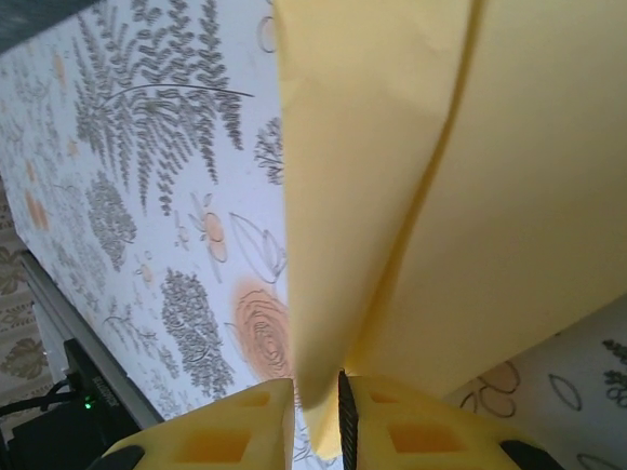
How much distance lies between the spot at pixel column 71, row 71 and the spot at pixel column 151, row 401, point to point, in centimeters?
Around 19.2 centimetres, point to point.
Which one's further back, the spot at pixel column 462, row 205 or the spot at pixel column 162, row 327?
I think the spot at pixel column 162, row 327.
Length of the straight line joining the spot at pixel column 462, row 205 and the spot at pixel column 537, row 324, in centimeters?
~2.3 centimetres
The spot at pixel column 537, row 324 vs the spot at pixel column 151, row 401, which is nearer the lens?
The spot at pixel column 537, row 324 is closest.
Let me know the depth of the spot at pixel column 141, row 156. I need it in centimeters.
Looks like 17.3 centimetres.
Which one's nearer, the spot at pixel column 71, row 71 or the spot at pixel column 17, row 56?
The spot at pixel column 71, row 71 is closer to the camera.
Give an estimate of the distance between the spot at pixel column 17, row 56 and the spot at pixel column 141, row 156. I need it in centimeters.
Somewhere around 19.1 centimetres.
